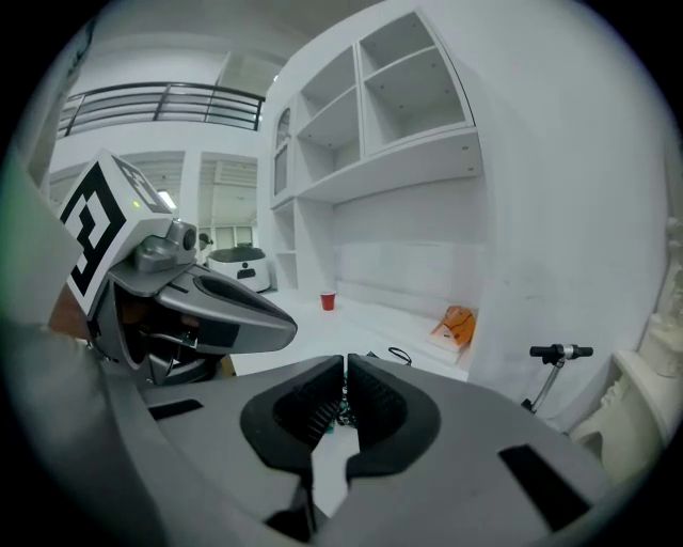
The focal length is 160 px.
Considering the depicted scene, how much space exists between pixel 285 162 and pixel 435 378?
1015mm

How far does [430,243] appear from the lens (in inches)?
22.12

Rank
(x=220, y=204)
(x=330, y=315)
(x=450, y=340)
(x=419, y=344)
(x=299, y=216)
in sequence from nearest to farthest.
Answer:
(x=450, y=340) < (x=419, y=344) < (x=330, y=315) < (x=299, y=216) < (x=220, y=204)

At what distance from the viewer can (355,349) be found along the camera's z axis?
1.438ft

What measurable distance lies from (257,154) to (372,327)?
2.79 metres

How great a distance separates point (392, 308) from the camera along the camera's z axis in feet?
2.30

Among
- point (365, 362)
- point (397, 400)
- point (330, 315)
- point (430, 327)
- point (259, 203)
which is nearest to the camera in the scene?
point (397, 400)

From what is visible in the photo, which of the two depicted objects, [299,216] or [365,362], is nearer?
[365,362]

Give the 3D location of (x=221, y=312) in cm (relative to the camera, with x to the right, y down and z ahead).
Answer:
(-7.4, 2.2, 8.2)

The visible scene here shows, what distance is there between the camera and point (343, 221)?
2.793 ft

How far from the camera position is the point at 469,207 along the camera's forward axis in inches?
17.56

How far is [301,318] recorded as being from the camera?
2.113 feet

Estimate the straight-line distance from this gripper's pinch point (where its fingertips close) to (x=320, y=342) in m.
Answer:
0.41

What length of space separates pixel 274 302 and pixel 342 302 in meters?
0.36

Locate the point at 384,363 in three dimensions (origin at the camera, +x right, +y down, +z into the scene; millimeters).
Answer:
(24, 53, 90)

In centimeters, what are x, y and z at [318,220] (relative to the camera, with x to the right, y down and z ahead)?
(-13.8, -28.8, 81.5)

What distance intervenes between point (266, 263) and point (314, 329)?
4.110ft

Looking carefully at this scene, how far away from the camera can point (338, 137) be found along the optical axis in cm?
68.6

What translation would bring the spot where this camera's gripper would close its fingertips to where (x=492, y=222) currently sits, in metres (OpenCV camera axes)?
(0.318, -0.165, 0.156)

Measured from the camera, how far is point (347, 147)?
0.75 meters

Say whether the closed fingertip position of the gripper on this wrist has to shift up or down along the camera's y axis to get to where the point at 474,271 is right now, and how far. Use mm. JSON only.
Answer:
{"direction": "up", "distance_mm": 66}

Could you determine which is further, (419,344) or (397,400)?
(419,344)

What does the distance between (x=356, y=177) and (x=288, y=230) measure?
0.59m

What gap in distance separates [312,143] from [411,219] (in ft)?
2.16

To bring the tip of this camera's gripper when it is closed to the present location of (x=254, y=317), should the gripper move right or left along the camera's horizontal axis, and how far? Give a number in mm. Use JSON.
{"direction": "left", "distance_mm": 54}

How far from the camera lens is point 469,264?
47.6 centimetres
